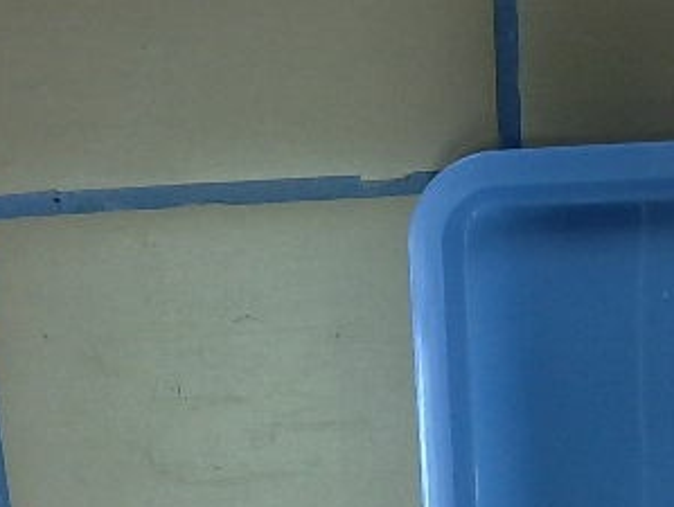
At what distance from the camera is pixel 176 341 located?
1.544 ft

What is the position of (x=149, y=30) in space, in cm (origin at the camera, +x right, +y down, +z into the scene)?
(-7.7, -9.2, 45.6)

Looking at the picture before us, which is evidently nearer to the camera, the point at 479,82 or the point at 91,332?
the point at 479,82

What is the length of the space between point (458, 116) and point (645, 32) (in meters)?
0.084

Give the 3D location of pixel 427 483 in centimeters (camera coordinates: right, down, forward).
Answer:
(3.9, 9.9, 44.3)

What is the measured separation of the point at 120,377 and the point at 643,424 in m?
0.235

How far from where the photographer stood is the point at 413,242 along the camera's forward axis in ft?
1.398

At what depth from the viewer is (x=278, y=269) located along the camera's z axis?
46.2 cm

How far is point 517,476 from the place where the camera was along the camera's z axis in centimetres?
46.0

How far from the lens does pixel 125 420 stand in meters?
0.478

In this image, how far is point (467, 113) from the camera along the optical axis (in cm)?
44.6

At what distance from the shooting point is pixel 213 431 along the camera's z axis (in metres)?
0.474

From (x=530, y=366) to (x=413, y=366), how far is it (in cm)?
5.2

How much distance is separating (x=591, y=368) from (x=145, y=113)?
22.2cm

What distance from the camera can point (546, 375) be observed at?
45.4 centimetres

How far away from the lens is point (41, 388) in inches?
18.88

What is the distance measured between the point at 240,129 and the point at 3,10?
109mm

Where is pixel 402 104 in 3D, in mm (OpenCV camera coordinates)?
(28, -62, 448)

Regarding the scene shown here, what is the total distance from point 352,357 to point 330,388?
18 mm

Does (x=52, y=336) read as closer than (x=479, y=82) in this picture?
No
